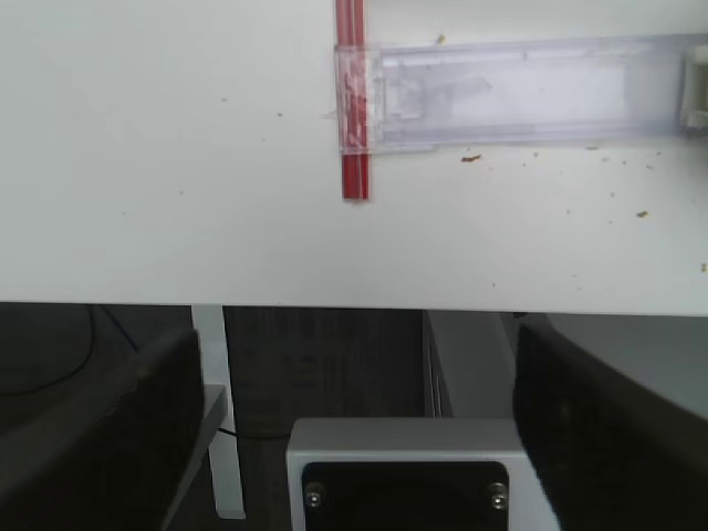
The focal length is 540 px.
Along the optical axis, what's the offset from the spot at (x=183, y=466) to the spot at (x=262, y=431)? Roughly 1.155 m farther from the camera.
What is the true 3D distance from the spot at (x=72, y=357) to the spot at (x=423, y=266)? About 1.319 m.
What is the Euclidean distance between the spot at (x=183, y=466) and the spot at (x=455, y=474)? About 0.140 m, straight-line.
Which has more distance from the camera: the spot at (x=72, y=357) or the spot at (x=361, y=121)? I think the spot at (x=72, y=357).
